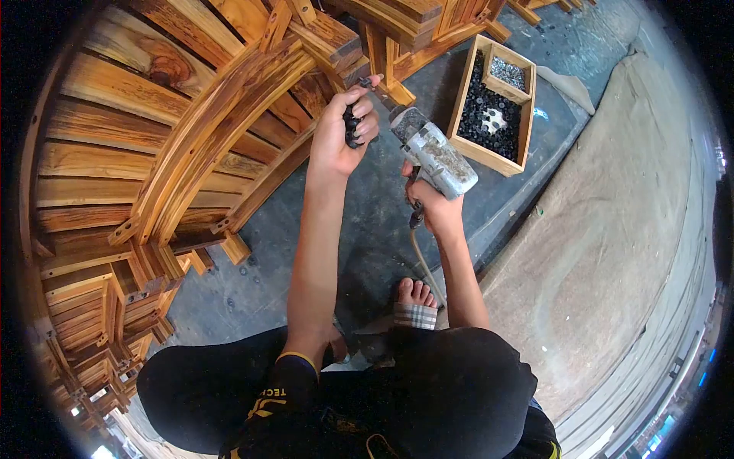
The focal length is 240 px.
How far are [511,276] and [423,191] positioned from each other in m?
0.443

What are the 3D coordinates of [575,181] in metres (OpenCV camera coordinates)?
(0.623, -0.155, 0.505)

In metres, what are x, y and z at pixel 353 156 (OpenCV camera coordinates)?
(-0.025, -0.098, 0.294)

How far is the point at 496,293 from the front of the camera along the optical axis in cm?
55.7

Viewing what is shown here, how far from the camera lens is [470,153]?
49.6 centimetres

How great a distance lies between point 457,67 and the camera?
0.523 metres

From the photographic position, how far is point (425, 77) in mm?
522

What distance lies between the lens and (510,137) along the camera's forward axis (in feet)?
1.617

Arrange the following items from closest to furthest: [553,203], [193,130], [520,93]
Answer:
[193,130]
[520,93]
[553,203]

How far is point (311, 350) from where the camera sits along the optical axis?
0.289 m

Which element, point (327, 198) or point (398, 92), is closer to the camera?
point (327, 198)

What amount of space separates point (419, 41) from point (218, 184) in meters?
0.614

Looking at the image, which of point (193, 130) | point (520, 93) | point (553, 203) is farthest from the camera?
point (553, 203)

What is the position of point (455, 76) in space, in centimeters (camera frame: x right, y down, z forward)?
(23.3, -44.0, 52.5)

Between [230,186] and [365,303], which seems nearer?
[230,186]

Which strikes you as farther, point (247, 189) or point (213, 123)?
point (247, 189)

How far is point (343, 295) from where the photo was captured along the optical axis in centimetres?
58.6

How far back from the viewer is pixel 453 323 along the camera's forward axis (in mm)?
380

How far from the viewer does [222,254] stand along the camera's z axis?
0.590 meters

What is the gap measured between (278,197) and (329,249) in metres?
0.325

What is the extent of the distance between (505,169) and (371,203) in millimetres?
345

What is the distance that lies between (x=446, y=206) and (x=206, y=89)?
0.358m

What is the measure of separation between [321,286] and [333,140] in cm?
19.7
